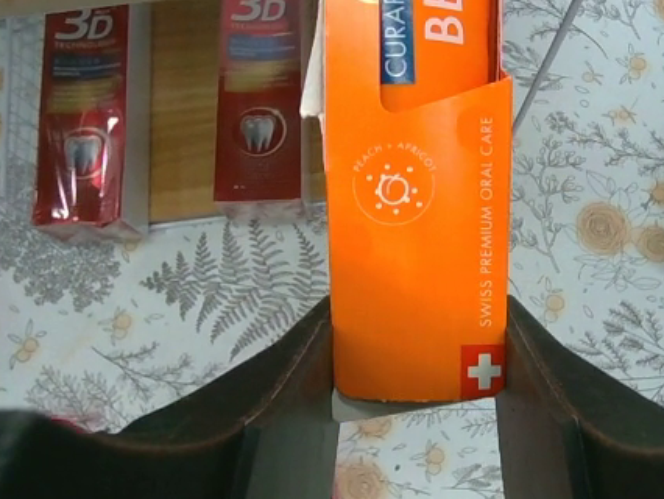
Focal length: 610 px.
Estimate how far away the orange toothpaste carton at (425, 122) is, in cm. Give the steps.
Actual span ≈ 3.6 cm
Edges: (326, 126), (509, 120)
Span in the image = √((509 - 326)² + (126 - 120)²) = 183 px
Depth = focal length × actual span / span in the image = 610 × 3.6 / 183 = 12.0 cm
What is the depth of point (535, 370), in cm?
9.5
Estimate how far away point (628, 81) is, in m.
0.47
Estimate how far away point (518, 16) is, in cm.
48.3
